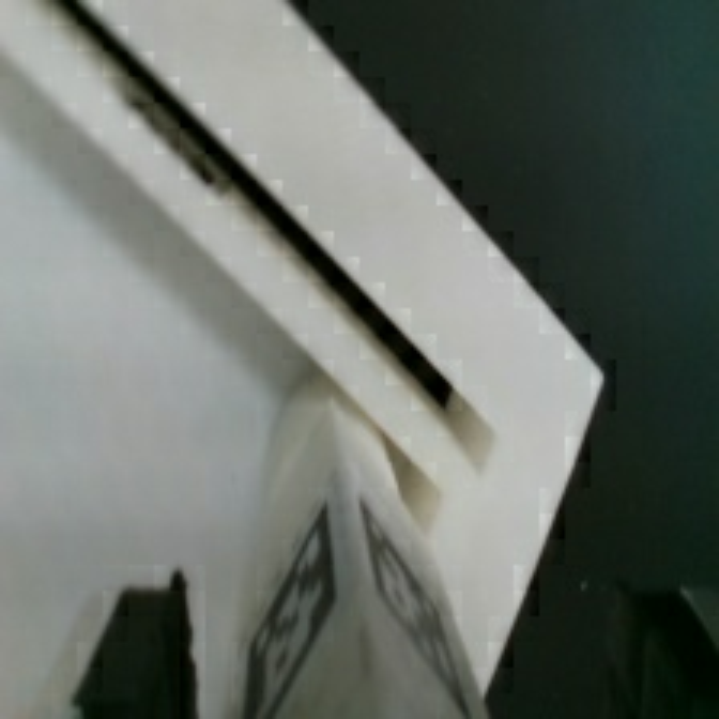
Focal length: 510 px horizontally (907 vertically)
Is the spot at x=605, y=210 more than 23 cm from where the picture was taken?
no
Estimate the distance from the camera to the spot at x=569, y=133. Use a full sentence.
The spot at x=569, y=133 has a depth from the camera of 14.3 cm.
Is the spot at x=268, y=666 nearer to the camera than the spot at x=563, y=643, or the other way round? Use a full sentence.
Of the spot at x=563, y=643 and the spot at x=268, y=666, the shallower in depth is the spot at x=268, y=666.
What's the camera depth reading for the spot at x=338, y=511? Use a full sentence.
Looking through the camera, the spot at x=338, y=511 is about 8.4 cm away.
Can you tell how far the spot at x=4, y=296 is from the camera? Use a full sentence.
The estimated depth of the spot at x=4, y=296 from the camera is 12.5 cm.
